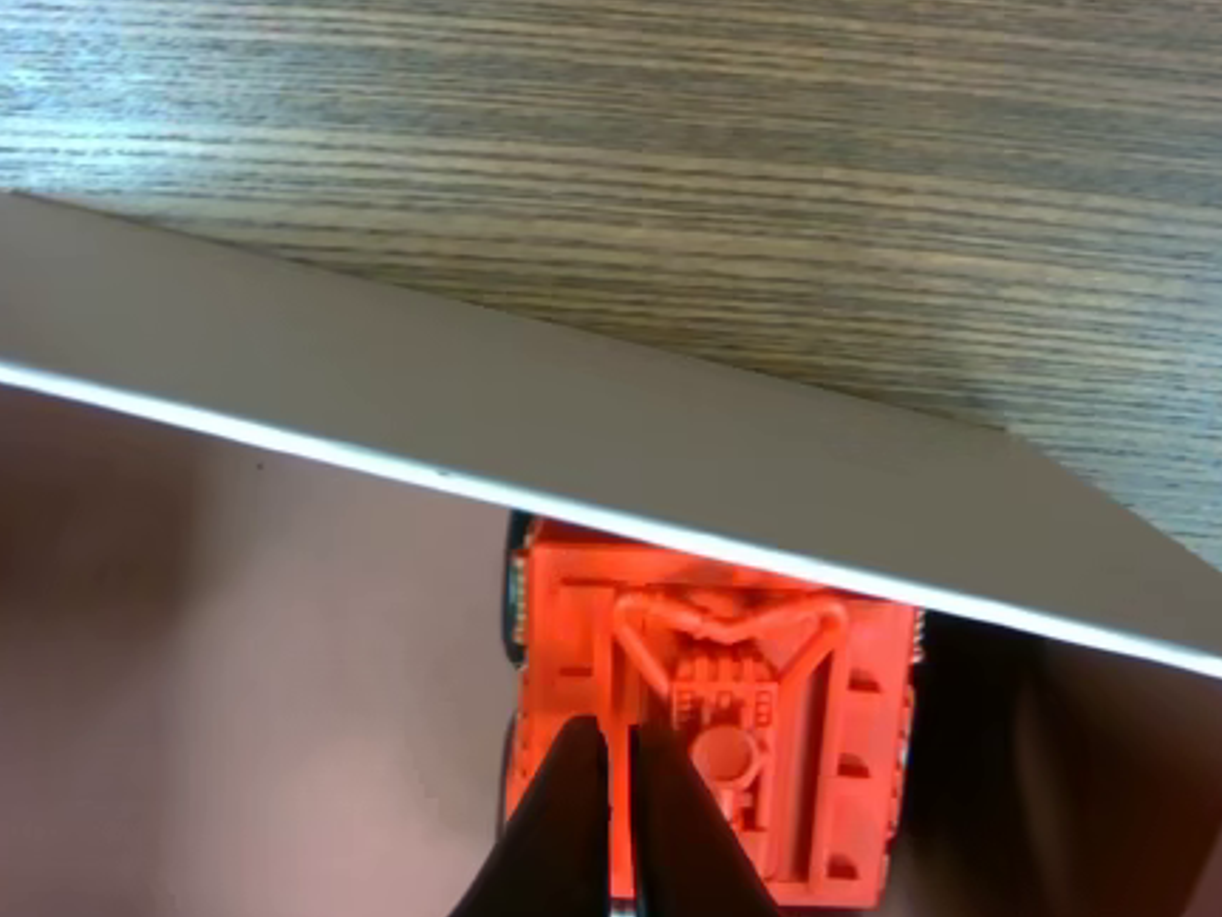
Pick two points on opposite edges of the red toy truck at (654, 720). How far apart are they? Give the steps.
Physical size ≈ 4.7 cm
Edges: (517, 702), (904, 753)
Size in the image = √((904 − 517)² + (753 − 702)²) = 390 px
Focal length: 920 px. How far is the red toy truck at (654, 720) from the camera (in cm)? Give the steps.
Depth = focal length × physical size ÷ size in the image = 920 × 4.7 ÷ 390 = 11.1 cm
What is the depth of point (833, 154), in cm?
15.7
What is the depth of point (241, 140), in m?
0.159
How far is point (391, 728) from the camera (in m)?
0.185
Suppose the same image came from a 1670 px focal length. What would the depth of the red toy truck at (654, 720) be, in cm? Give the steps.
Depth = focal length × physical size ÷ size in the image = 1670 × 4.7 ÷ 390 = 20.1 cm
